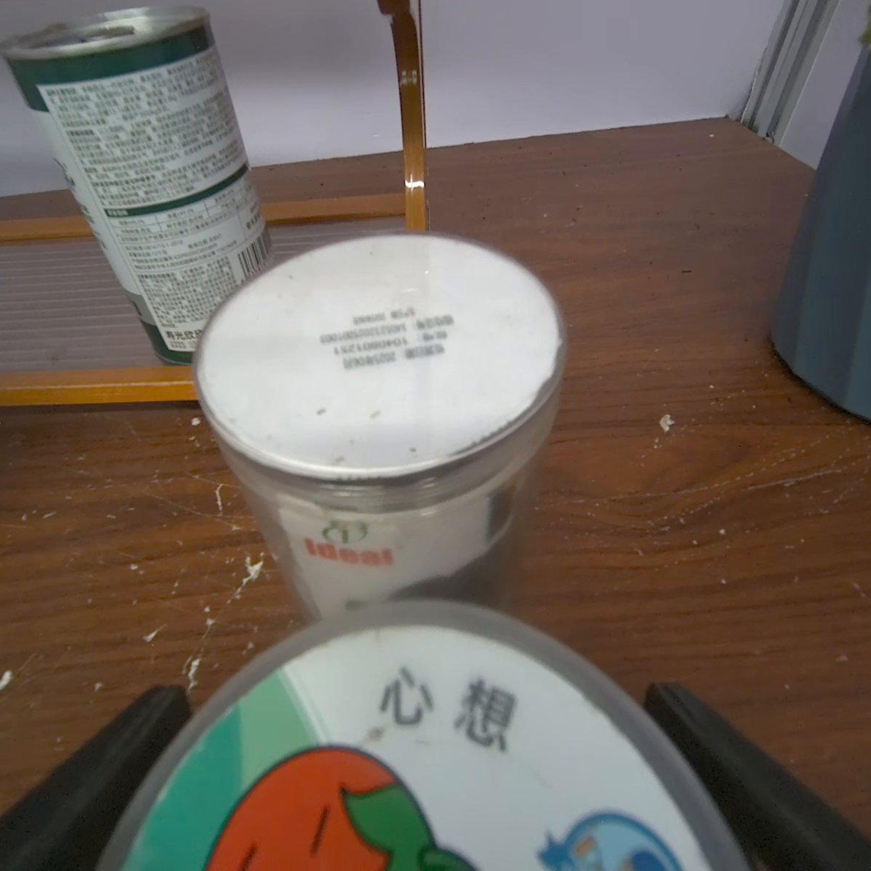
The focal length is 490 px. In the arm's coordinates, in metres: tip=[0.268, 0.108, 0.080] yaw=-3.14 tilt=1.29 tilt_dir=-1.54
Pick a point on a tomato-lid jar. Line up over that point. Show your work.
Tomato-lid jar: pixel (431, 769)
Where the gripper would land: (397, 716)
Offset right in the picture ≈ 0.007 m
Offset up in the picture ≈ -0.015 m
Picture right, in the arm's axes = (cos(yaw), sin(yaw)) = (cos(-3.14), sin(-3.14)) = (-1.000, -0.002)
Picture up, in the arm's axes = (-sin(yaw), cos(yaw)) = (0.002, -1.000)
Move = offset right × picture right + offset up × picture up = 0.007 × (-1.000, -0.002) + (-0.015) × (0.002, -1.000) = (-0.007, 0.015) m
Goal = tip + move = (0.268, 0.108) + (-0.007, 0.015) = (0.261, 0.123) m
Distance to move = √((-0.007)² + 0.015²) = 0.017 m
Lined up before moving (within 0.02 m)? 0.017 < 0.02, so yes
